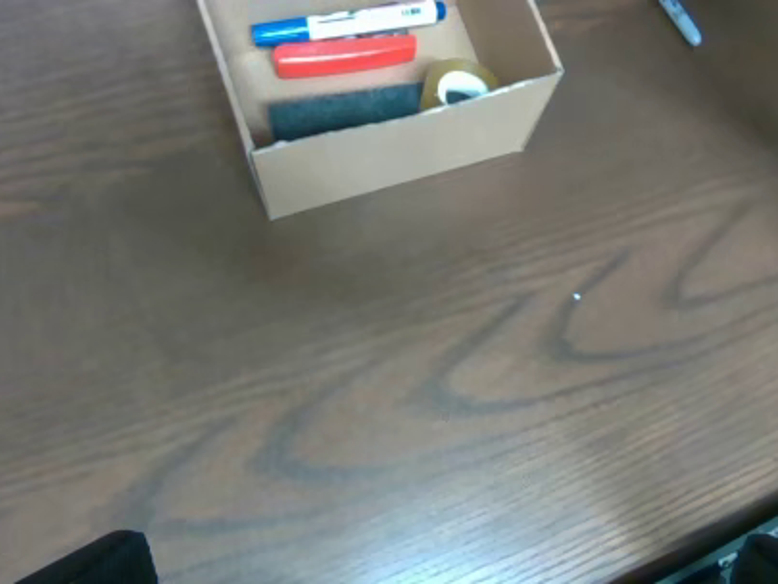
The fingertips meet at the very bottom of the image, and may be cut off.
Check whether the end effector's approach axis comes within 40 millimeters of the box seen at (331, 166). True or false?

False

